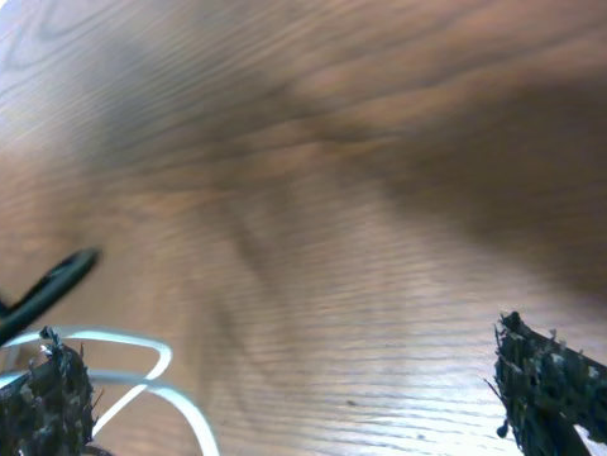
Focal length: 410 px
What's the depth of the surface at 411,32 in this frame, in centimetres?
Maybe 19.6 centimetres.

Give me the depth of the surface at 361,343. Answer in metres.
0.192 metres.

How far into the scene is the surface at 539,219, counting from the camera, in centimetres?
Roughly 16.0 centimetres from the viewpoint.

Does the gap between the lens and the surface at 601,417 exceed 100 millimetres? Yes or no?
no

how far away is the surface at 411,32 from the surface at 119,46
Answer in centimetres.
The distance is about 25.5 centimetres.

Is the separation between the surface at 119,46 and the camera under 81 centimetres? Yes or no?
yes

